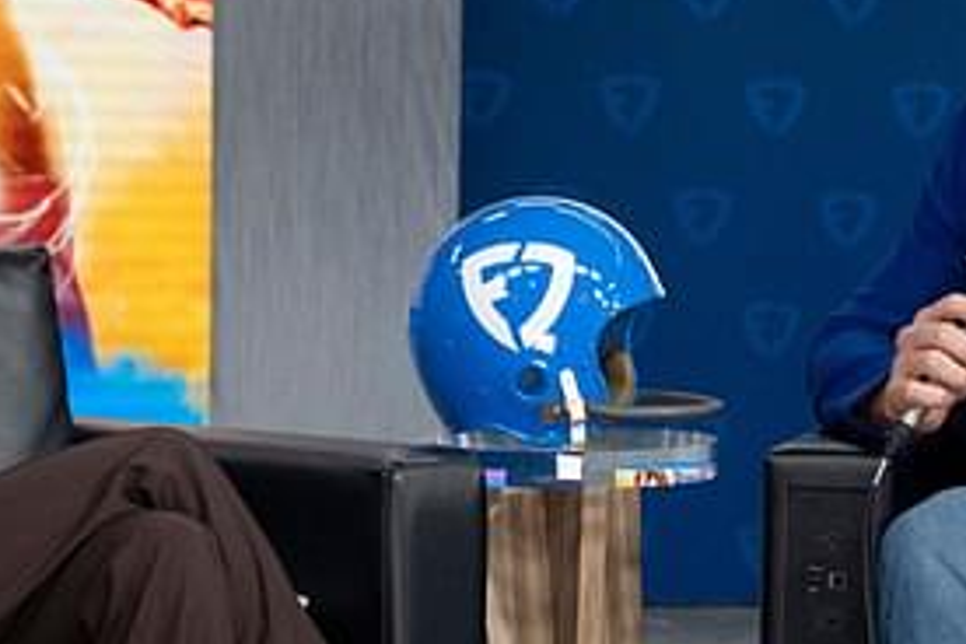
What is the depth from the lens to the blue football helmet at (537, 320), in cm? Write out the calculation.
Opposite edges: (414, 295), (665, 295)
True size parallel to the image plane ≈ 23.2 cm
Apparent size = 665 − 414 = 251 px
Focal length ≈ 3540 px
Distance from the camera = focal length × true size ÷ apparent size = 3540 × 23.2 ÷ 251 = 327.2 cm
